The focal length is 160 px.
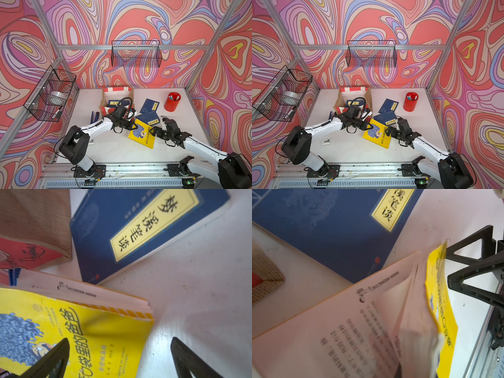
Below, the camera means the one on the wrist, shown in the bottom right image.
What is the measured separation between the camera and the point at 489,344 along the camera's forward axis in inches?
11.91

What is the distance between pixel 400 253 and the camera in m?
0.220

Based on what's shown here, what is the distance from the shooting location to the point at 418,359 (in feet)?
0.252

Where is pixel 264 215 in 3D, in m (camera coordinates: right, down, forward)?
(-0.093, -0.055, 0.157)

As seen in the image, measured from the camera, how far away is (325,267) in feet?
0.584

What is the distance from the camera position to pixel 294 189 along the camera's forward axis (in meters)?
0.166

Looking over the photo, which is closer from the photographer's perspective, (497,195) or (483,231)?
(497,195)

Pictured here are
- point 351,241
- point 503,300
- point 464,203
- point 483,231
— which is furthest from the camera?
point 464,203

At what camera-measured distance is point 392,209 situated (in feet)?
0.681

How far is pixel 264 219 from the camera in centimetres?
15.7

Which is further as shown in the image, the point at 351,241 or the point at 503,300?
the point at 351,241

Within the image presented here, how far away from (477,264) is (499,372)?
0.315 meters

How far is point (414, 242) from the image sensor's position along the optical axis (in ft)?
0.766

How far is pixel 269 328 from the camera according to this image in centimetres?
15.7

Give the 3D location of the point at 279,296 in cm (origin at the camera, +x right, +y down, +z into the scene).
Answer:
(-8.4, 1.1, 16.2)

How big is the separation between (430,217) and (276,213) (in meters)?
0.208

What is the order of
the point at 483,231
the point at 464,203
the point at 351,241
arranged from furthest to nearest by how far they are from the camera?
the point at 464,203, the point at 483,231, the point at 351,241

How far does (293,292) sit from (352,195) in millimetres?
115

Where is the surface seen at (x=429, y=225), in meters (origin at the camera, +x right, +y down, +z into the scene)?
(0.089, -0.093, 0.252)

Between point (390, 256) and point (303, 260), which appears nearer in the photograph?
point (303, 260)

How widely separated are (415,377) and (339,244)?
5.83 inches

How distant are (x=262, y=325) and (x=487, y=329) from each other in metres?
0.374

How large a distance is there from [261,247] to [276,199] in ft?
0.137
